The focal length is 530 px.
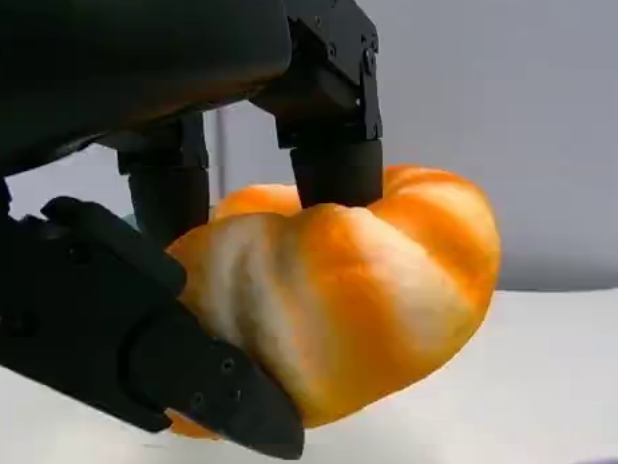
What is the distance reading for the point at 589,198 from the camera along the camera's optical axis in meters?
0.422

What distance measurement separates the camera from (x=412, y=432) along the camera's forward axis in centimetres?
27.2

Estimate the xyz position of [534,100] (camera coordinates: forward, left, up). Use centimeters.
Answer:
(40.2, -17.3, 10.1)

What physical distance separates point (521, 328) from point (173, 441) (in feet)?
0.778

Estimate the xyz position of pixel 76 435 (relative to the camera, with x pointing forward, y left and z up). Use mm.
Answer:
(265, 117, -103)

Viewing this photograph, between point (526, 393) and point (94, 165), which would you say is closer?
point (526, 393)

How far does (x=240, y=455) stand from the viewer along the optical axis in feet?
0.839

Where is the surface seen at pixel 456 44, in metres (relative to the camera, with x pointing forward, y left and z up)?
(0.395, -0.112, 0.143)

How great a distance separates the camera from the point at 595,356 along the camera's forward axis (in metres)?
0.334

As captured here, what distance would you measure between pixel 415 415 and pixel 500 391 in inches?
2.20

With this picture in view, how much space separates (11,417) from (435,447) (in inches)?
8.60

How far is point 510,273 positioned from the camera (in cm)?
45.6

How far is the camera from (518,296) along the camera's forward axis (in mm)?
405

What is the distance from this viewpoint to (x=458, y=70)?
0.402 meters

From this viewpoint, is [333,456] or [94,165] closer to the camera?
[333,456]

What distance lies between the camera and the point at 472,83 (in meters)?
0.404

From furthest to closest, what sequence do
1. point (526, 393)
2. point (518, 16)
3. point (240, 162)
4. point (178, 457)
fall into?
point (240, 162), point (518, 16), point (526, 393), point (178, 457)

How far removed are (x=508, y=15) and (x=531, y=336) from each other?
231mm

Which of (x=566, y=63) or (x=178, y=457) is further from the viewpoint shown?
(x=566, y=63)

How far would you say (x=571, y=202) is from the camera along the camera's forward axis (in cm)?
42.5

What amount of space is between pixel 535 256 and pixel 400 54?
0.666 feet

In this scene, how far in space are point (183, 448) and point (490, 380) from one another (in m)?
0.175

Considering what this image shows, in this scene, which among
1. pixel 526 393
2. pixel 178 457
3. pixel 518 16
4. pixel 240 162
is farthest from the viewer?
pixel 240 162
